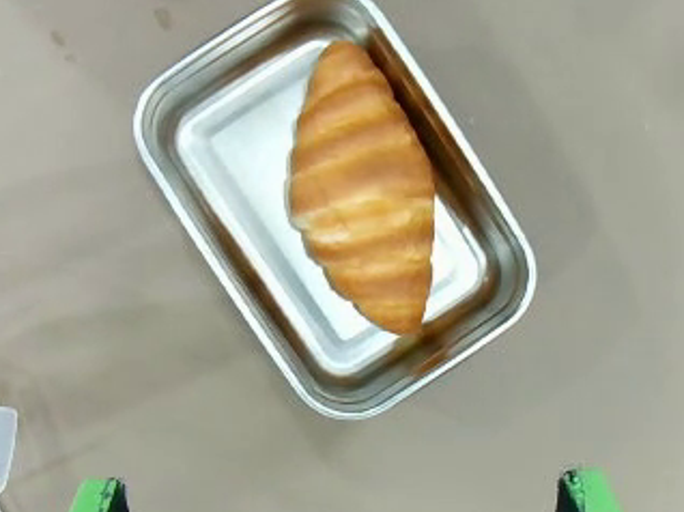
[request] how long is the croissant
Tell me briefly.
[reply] It measures roughly 11.9cm.
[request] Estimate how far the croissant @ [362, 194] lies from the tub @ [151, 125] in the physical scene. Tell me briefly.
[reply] That's roughly 10.6cm.
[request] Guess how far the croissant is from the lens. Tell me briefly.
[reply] Roughly 35.7cm from the viewpoint.
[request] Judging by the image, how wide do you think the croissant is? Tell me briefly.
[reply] Close to 7.0cm.
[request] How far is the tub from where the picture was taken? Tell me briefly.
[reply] Approximately 36.5cm.
